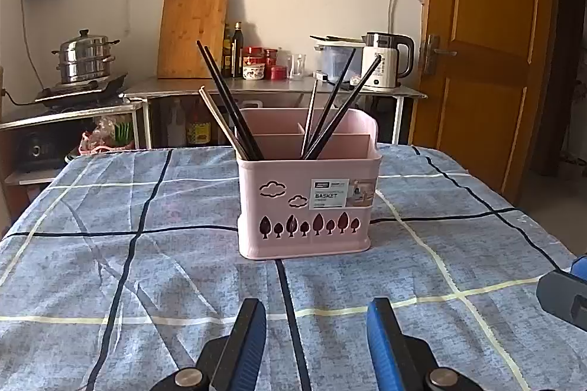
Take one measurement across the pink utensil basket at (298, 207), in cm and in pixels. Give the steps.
Actual size ≈ 14.1 cm
Edges: (239, 183), (376, 183)
Size in pixels = 376 - 239 = 137 px
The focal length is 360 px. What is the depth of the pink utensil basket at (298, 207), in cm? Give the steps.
Depth = focal length × actual size / size in pixels = 360 × 14.1 / 137 = 37.1 cm
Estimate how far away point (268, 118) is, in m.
0.409
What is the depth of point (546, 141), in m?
2.774
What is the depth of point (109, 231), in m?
0.400
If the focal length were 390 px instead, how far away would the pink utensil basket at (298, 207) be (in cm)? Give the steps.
Depth = focal length × actual size / size in pixels = 390 × 14.1 / 137 = 40.1 cm
